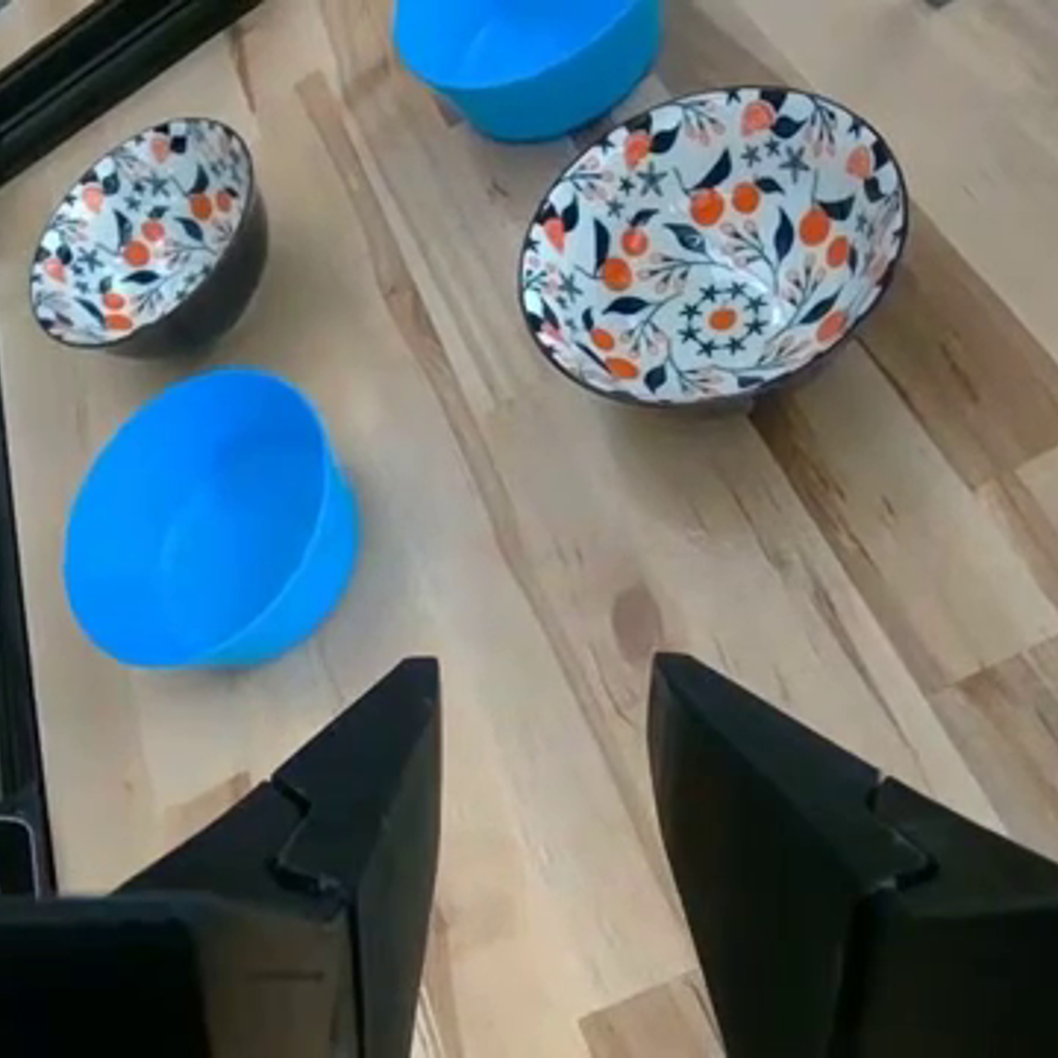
Going by the image alone, is the floral mini bowl near <718, 224> on the right or the left of the plain blue mini bowl near <207, 562>?
=> Right
is the floral mini bowl near <718, 224> down or up from the plain blue mini bowl near <207, 562> in the photo? one word answer
=> Up
For grasp planning: is the width of the floral mini bowl near <718, 224> more than 6.5 centimeters? Yes or no?
=> Yes
